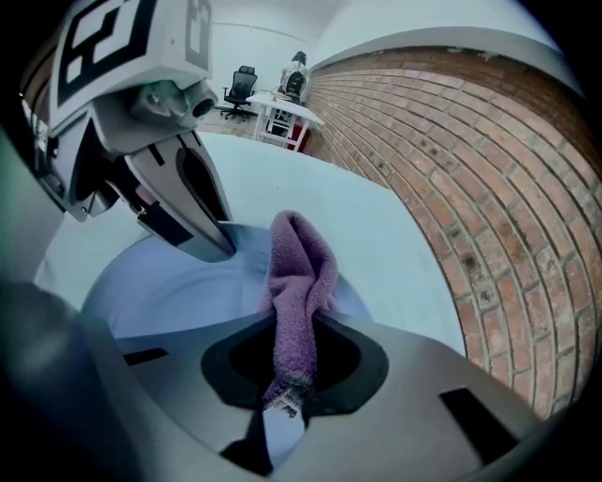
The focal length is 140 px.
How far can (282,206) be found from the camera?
0.208 metres

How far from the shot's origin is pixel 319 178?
0.974 feet

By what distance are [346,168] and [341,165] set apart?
0.063 m

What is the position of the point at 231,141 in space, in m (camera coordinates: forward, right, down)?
(0.269, -0.155, -0.218)

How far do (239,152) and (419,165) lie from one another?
55.2 cm

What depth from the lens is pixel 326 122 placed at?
1079mm

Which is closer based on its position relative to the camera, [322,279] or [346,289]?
[322,279]

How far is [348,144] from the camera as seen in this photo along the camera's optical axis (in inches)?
30.12

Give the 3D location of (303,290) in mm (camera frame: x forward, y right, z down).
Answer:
(97, 2, 37)

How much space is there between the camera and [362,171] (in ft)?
2.112

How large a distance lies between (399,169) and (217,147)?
1.949ft

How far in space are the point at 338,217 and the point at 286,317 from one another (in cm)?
19.5

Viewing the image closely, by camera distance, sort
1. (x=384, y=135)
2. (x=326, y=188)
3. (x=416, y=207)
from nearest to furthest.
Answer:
(x=326, y=188) < (x=416, y=207) < (x=384, y=135)

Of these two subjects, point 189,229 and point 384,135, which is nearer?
point 189,229

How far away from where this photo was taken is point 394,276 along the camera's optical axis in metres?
0.211

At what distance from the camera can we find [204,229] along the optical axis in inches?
3.21

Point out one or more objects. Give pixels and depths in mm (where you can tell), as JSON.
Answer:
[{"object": "plate", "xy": [161, 293]}, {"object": "purple cloth", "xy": [299, 274], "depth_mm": 104}]

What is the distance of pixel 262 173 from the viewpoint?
0.237 metres
